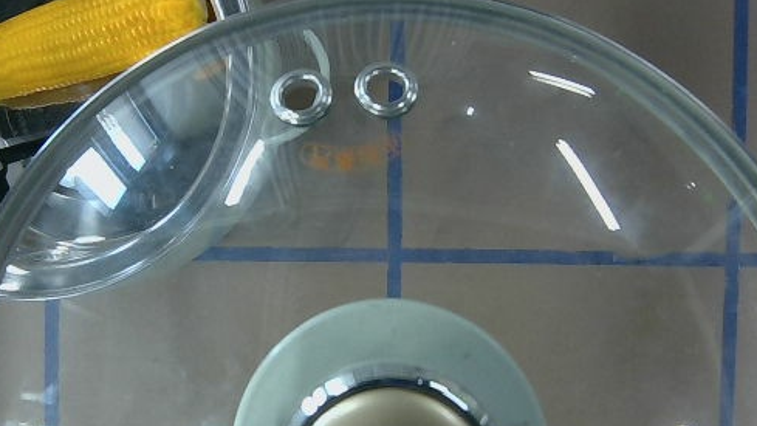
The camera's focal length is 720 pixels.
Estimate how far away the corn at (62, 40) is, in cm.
40.3
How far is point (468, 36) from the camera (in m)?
0.213
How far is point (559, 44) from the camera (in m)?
0.209
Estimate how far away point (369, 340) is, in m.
0.166
